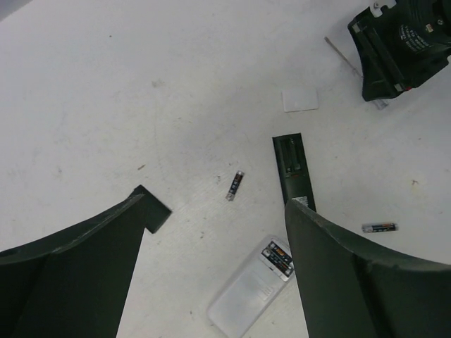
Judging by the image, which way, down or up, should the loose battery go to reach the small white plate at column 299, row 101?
Up.
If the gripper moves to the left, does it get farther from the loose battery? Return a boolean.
True
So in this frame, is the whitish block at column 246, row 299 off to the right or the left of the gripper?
Right.
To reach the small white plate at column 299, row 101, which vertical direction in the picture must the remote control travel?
Up.
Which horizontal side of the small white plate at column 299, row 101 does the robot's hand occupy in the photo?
Left.
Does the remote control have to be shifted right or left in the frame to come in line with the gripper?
Left.
